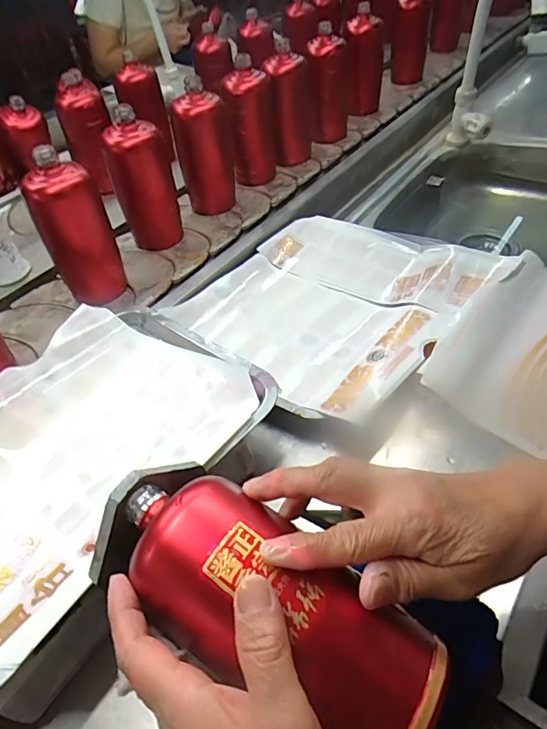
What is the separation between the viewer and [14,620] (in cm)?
30.4

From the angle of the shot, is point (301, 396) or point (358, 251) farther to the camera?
point (358, 251)

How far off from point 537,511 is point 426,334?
0.26 meters

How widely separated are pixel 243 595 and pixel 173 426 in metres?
0.23

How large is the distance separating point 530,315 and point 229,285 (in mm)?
359

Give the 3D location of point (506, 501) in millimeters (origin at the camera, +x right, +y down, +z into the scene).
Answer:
(125, 74, 247)

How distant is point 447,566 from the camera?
22.7 cm

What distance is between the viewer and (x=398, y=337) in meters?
0.49

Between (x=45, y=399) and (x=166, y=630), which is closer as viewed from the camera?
(x=166, y=630)

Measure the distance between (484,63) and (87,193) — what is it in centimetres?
114.1

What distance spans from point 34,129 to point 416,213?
755 mm

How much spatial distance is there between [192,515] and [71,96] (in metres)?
0.82

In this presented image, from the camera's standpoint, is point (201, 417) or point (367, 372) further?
point (367, 372)

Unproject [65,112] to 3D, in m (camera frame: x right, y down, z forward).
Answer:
(-0.357, -0.431, 0.785)

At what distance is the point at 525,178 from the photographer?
0.90 meters

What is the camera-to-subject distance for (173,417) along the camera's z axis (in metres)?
0.42

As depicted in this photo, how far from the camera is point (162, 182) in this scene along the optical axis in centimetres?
65.4

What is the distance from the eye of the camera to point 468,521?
23.0 centimetres

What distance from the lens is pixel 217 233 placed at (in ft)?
2.37

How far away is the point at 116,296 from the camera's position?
2.105ft

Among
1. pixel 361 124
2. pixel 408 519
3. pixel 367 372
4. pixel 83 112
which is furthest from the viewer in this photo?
pixel 361 124

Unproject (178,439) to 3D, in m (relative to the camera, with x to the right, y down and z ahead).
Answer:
(-0.084, 0.067, 0.405)

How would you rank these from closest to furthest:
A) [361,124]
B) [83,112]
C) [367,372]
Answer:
[367,372] → [83,112] → [361,124]
